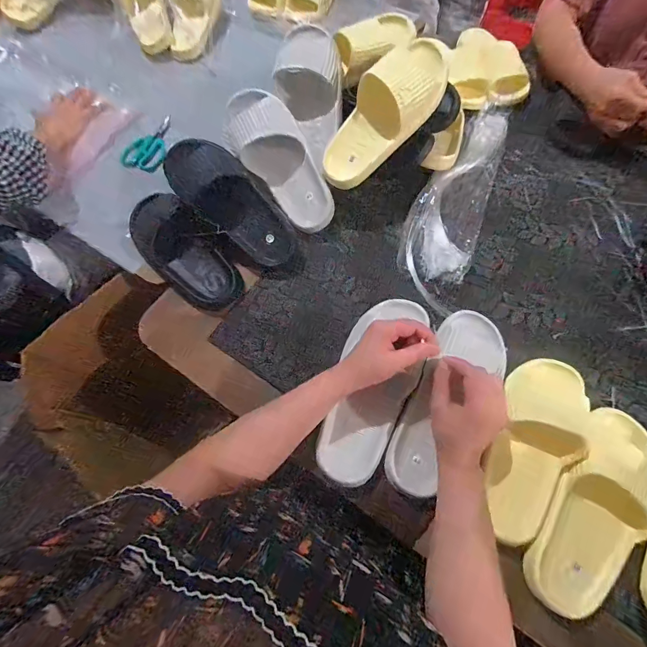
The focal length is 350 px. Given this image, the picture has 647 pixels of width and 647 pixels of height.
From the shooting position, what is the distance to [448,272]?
0.57 meters

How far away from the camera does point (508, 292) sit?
22.08 inches

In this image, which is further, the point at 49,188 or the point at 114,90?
the point at 114,90

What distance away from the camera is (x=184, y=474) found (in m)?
0.41

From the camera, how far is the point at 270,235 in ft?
1.87

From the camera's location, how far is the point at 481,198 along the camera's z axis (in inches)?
24.49

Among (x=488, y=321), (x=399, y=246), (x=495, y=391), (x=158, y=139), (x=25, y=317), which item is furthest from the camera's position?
(x=25, y=317)

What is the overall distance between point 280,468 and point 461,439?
22.5 centimetres

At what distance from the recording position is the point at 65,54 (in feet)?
2.65

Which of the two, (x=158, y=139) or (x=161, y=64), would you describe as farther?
(x=161, y=64)

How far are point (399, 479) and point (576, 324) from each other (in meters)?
0.37

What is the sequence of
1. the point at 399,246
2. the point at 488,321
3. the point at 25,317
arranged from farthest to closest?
the point at 25,317 > the point at 399,246 > the point at 488,321

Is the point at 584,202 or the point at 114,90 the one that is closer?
the point at 584,202

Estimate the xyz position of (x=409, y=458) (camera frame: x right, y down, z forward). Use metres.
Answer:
(0.114, 0.177, 0.455)

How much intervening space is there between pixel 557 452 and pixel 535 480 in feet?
0.15

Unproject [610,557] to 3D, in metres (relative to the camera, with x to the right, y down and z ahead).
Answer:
(0.327, 0.265, 0.388)

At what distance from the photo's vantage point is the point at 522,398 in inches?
18.39

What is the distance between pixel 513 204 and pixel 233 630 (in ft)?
2.32

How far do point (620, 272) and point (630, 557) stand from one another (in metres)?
0.42

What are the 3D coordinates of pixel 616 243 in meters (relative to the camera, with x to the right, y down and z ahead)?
(0.507, -0.139, 0.585)

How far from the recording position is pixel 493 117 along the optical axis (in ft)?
2.14

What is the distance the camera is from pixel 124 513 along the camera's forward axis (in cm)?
28.2

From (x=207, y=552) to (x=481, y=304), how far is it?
48.9cm
